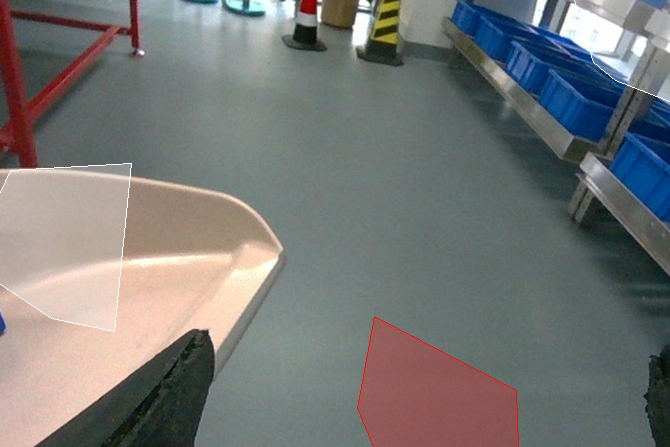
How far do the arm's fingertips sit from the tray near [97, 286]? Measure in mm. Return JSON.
{"estimate_mm": 217}
